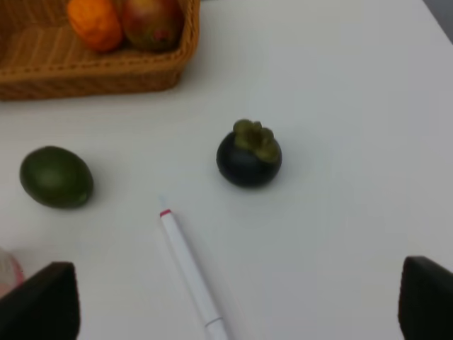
In a Ken Burns effect going from the lime to the mangosteen, does the view drift right or left?
right
Once the image is turned upside down by a half-turn rotation, is the lime on the left or right of the mangosteen?
right
Which way should I slide the crop box to centre the tan basket at <73, 70>, left or right?
left
